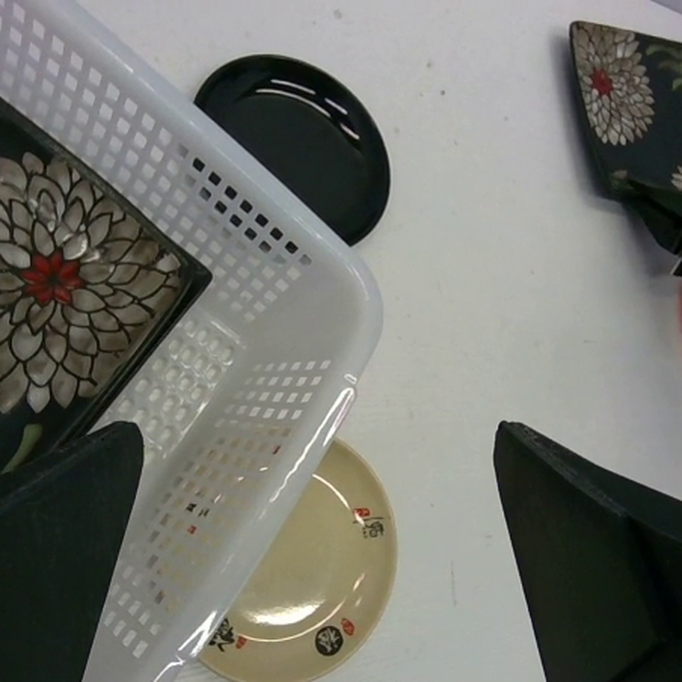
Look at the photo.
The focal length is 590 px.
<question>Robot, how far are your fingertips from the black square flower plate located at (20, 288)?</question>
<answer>Approximately 214 millimeters.</answer>
